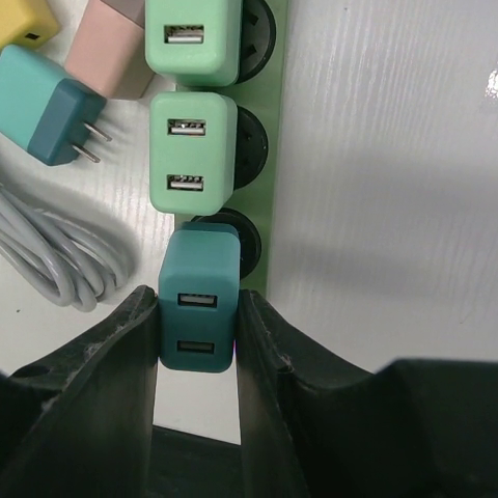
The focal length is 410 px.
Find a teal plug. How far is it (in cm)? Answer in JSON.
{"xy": [192, 123], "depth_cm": 13.6}
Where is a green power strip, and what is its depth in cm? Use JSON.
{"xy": [259, 93], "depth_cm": 17.0}
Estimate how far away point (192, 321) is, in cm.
12.8
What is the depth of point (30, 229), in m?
0.199
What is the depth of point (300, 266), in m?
0.215
